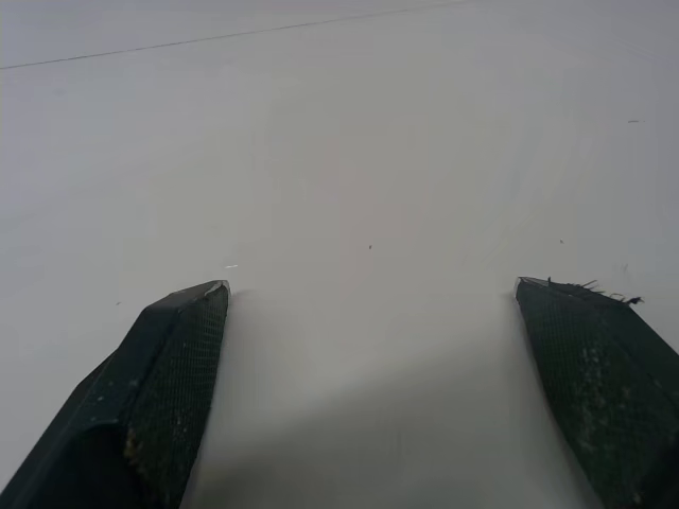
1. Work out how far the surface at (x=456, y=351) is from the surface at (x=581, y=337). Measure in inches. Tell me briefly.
From the surface at (x=456, y=351) to the surface at (x=581, y=337) it is 1.2 inches.
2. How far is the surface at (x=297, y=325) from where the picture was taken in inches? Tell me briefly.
The surface at (x=297, y=325) appears at a camera distance of 4.0 inches.
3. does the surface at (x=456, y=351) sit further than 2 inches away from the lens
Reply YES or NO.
YES
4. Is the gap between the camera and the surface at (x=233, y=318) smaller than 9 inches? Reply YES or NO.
YES
